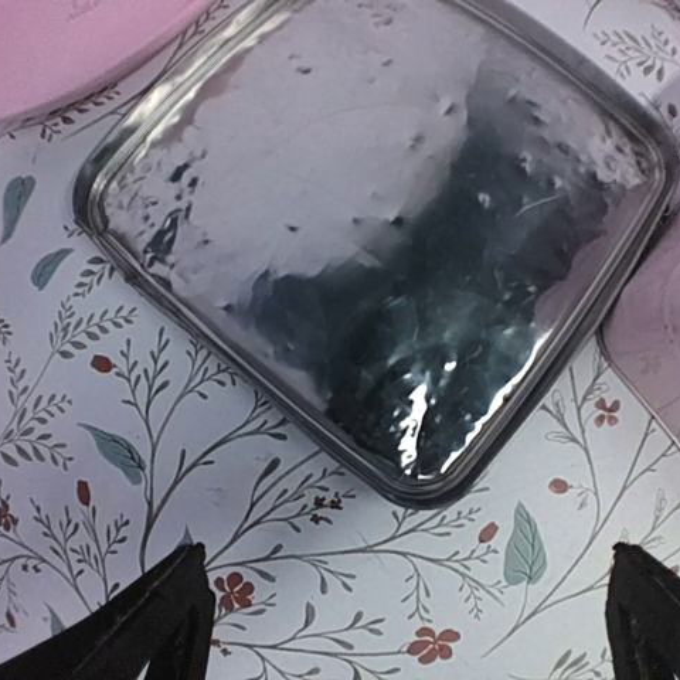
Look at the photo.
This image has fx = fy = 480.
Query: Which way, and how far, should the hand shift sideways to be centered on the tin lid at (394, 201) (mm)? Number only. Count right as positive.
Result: -6
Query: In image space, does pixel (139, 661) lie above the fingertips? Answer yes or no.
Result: no
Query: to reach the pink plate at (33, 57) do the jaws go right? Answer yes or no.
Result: no
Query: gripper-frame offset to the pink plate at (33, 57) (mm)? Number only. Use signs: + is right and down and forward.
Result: -180, -139, 134
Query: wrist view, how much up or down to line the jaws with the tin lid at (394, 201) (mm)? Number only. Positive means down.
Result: -57
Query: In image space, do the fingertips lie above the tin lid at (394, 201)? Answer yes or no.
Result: no
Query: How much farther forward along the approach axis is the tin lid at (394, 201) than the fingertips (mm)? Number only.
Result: 108
